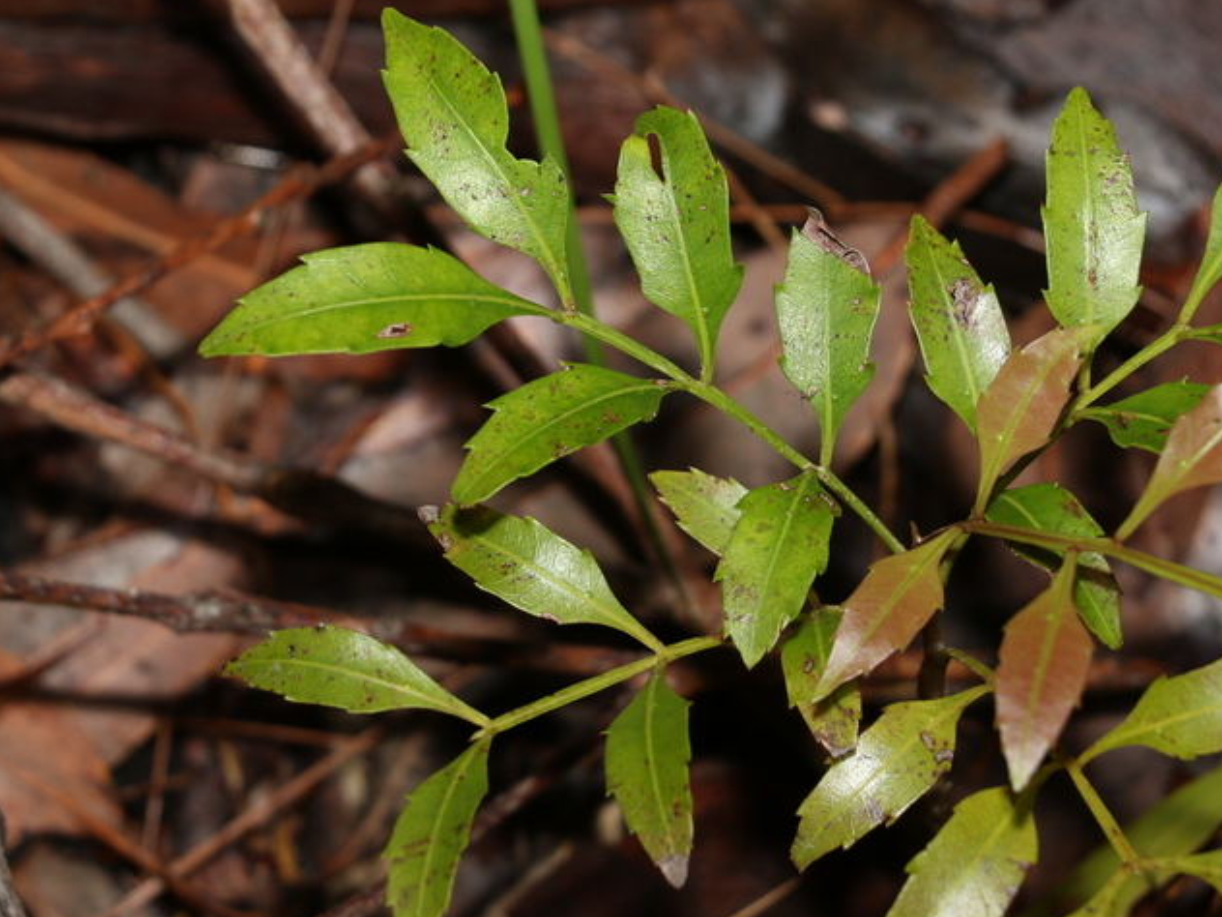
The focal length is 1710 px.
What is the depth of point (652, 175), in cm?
18.8
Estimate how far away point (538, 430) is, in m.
0.180
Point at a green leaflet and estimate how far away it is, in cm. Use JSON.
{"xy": [364, 304], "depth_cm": 18.0}
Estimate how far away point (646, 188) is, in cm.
18.8
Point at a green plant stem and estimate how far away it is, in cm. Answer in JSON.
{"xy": [731, 413], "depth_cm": 18.5}
